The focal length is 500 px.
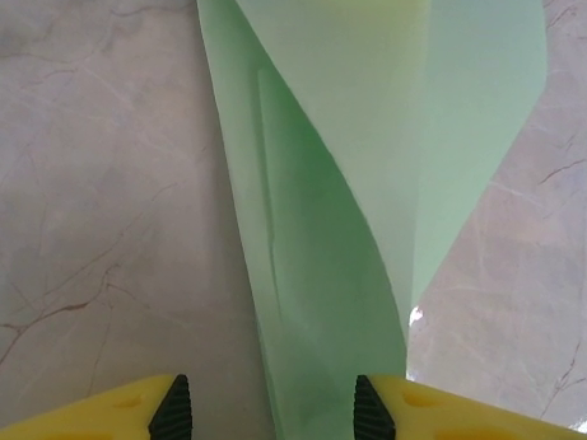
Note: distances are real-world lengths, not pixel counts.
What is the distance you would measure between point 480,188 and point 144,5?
0.089 meters

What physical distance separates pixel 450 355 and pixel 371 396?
49 millimetres

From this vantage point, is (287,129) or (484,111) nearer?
(287,129)

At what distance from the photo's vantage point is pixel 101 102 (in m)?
0.091

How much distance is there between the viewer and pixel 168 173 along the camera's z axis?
9.6cm

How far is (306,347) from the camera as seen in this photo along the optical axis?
0.352ft

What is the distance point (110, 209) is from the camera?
0.092m

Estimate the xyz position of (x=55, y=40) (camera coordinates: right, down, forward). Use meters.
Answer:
(-0.043, -0.033, 0.088)

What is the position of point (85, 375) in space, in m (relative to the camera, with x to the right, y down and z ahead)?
(-0.038, 0.029, 0.090)

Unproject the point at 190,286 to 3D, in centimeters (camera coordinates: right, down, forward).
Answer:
(-2.0, 1.3, 9.8)

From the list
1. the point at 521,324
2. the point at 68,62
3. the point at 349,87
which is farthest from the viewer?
the point at 521,324

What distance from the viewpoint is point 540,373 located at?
0.134 metres

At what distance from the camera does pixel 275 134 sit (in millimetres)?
104

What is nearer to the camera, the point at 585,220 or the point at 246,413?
the point at 246,413

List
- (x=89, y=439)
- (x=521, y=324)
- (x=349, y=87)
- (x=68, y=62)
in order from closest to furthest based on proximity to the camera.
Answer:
(x=89, y=439) → (x=68, y=62) → (x=349, y=87) → (x=521, y=324)

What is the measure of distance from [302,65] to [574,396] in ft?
0.376

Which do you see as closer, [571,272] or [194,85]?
[194,85]

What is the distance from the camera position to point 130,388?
8.1cm

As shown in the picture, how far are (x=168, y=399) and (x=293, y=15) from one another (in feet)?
0.257

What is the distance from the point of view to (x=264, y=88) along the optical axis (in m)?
0.103

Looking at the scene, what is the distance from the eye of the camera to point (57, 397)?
0.088 m

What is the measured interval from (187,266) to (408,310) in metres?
0.053
